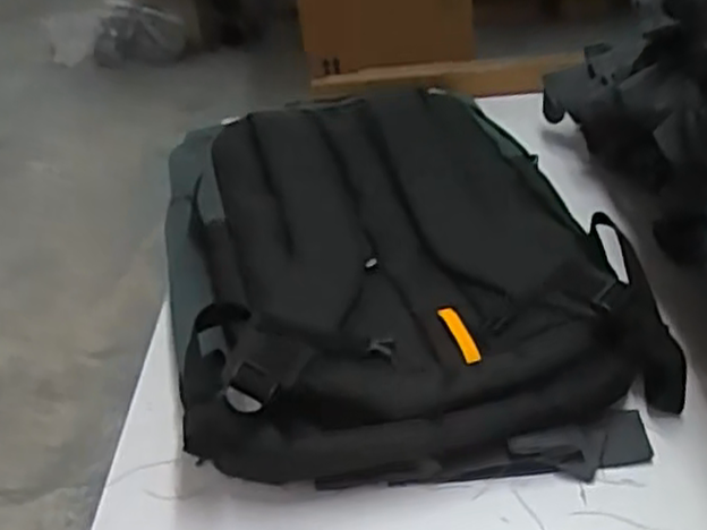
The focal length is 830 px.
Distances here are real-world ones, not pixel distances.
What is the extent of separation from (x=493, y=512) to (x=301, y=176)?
18.28 inches

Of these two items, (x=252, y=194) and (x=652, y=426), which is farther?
(x=252, y=194)

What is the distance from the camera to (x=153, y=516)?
594 mm

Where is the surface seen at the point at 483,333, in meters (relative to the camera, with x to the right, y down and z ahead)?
(0.097, 0.051, 0.608)

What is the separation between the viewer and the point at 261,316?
62.0 centimetres

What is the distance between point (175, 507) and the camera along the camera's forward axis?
23.61 inches

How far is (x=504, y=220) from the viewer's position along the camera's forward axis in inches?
30.95

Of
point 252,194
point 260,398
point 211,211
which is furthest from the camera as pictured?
point 252,194

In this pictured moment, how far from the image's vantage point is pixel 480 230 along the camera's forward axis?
32.01 inches

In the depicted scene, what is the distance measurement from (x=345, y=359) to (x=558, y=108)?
493mm

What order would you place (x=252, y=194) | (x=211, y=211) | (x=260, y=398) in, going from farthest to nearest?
(x=252, y=194) > (x=211, y=211) > (x=260, y=398)

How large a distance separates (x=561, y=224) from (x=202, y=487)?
385mm

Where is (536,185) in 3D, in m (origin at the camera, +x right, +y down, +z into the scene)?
(0.179, -0.078, 0.797)

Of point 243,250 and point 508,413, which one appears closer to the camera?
point 508,413

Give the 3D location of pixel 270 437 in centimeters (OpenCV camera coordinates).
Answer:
(-5.5, 11.5, 55.6)

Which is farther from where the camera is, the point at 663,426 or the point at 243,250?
the point at 243,250

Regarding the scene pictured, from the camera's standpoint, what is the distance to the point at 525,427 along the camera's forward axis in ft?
1.854

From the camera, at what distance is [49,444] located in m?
1.973

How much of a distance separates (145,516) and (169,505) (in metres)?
0.017

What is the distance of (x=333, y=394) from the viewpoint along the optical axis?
566mm

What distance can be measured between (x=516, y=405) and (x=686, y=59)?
291 millimetres

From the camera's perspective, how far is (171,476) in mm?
624

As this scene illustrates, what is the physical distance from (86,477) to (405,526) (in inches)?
55.62
